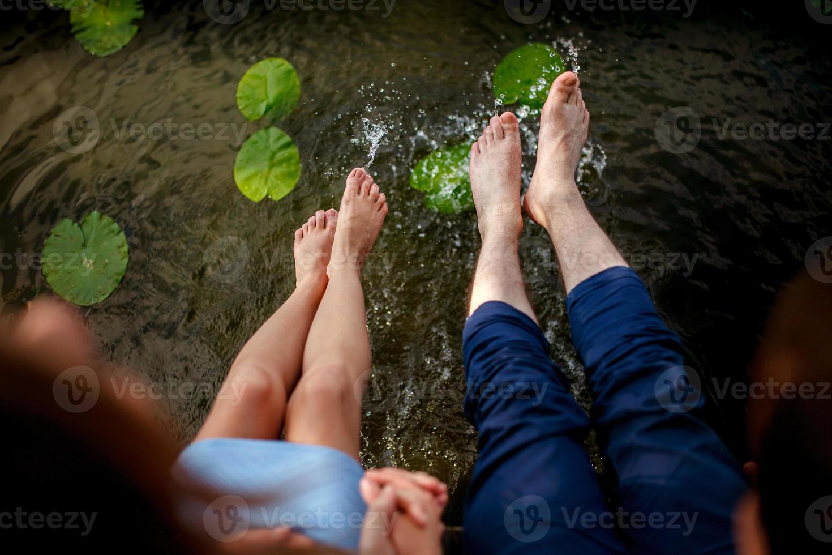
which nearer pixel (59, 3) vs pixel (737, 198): pixel (737, 198)
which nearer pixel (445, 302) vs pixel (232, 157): pixel (445, 302)
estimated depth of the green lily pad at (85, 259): 108.0 cm
